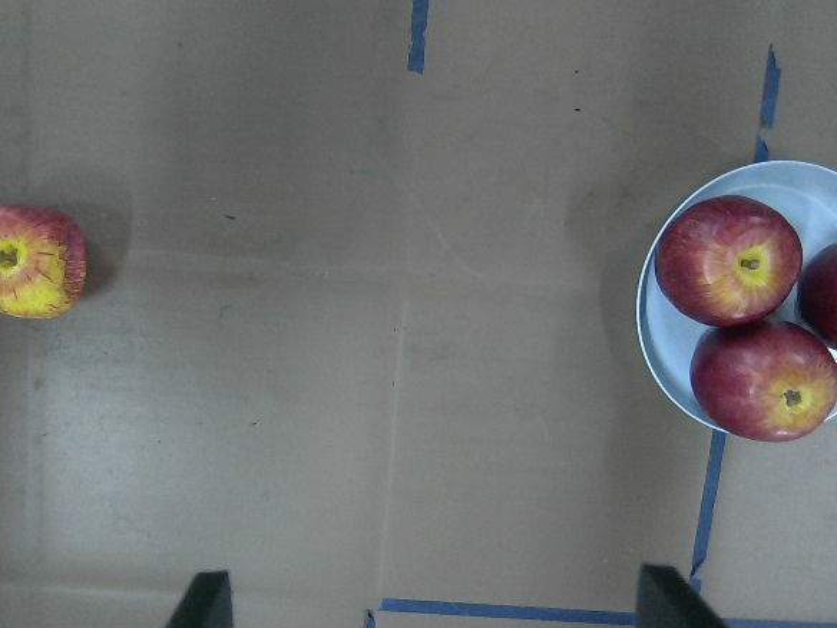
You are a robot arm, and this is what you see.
> Is the pinkish-red apple at (761, 376) to the gripper's left or to its right?
Right.
> What's the horizontal offset of the plate at (800, 189) from the tool tip in this view?
Right by 267 millimeters.
> In gripper-forward terms, how far away is the pinkish-red apple at (761, 376) from the tips?
246 millimeters.
> With 620 millimeters more along my pointing direction, would I still be short of the plate at (800, 189)? (yes/no)
No.
> Check the wrist cam and decide if the hand goes up or down to aim at the plate at (800, 189).
Up.
